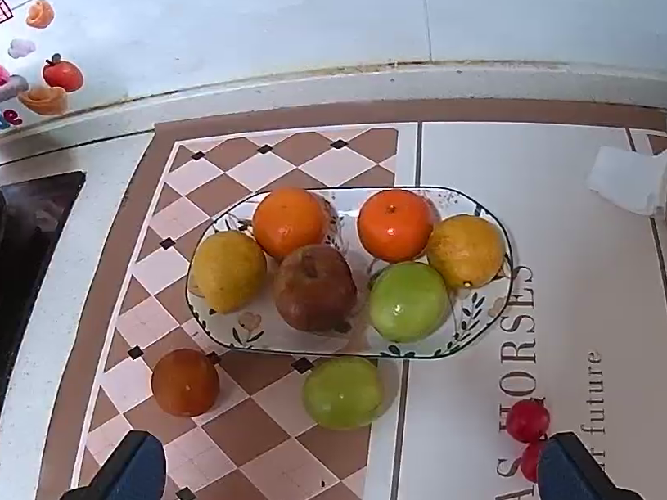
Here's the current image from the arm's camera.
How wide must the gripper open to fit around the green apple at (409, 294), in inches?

2.3 in

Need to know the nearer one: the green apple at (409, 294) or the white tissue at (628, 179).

the green apple

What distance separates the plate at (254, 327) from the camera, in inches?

16.5 in

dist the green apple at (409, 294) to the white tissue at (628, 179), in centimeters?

25.4 cm

